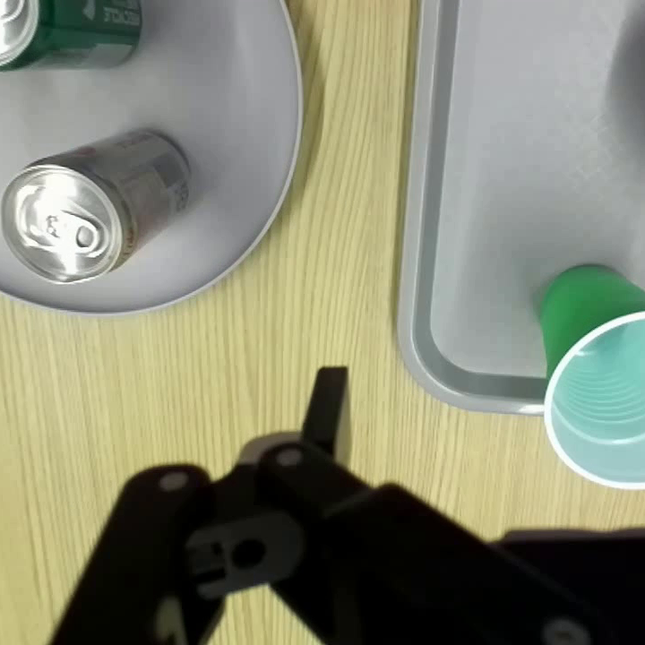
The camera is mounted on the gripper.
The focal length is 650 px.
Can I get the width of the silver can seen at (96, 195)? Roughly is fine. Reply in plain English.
The real width of the silver can seen at (96, 195) is roughly 0.06 m.
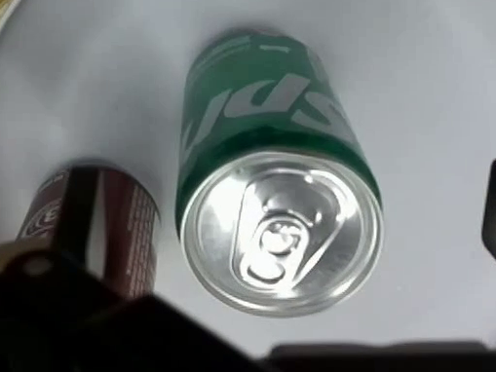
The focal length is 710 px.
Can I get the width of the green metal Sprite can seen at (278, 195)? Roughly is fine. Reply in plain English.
The real width of the green metal Sprite can seen at (278, 195) is roughly 0.05 m.
